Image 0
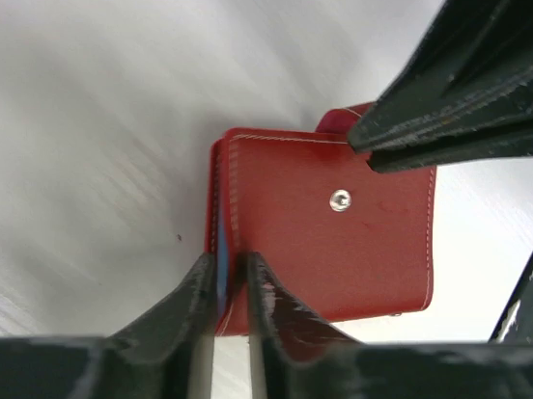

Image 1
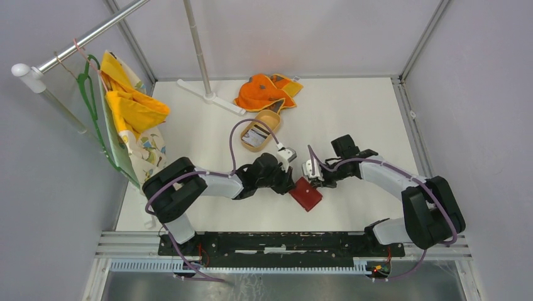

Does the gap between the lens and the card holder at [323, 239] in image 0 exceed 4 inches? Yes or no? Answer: Yes.
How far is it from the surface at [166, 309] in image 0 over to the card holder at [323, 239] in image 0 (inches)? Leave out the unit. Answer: 3.3
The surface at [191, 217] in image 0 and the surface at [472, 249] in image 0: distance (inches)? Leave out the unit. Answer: 6.3
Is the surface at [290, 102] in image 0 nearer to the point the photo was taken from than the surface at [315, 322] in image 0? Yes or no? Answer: No.
